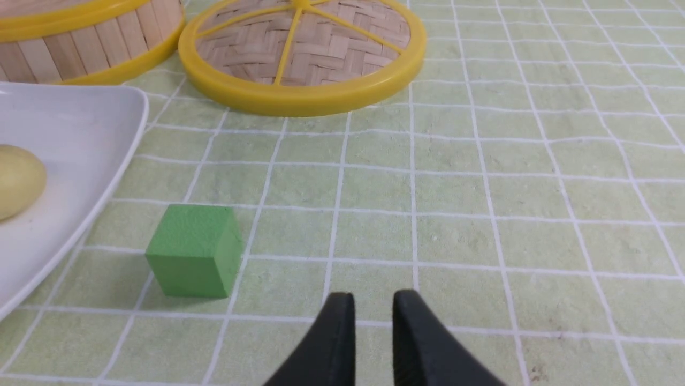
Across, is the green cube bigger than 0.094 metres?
no
